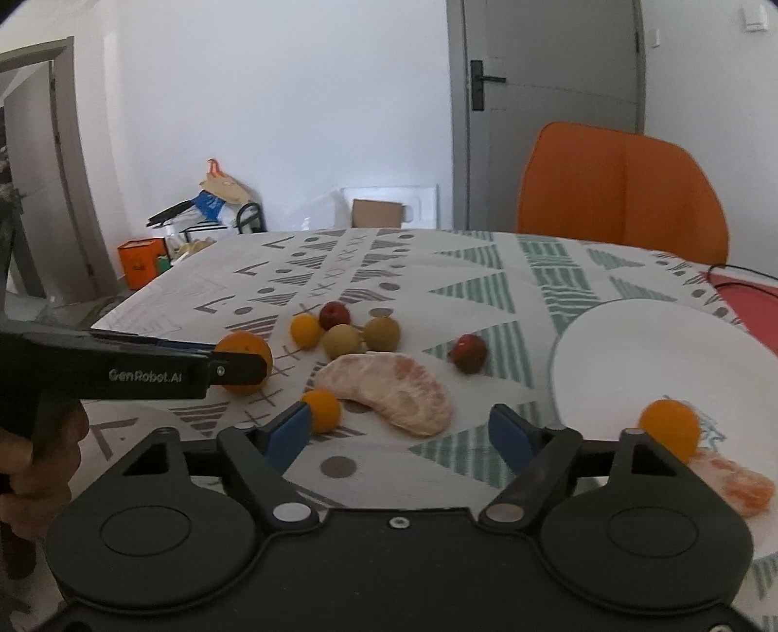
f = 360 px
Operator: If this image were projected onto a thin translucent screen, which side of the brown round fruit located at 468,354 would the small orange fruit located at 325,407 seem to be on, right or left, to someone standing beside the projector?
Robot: left
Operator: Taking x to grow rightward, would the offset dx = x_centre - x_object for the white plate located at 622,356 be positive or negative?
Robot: negative
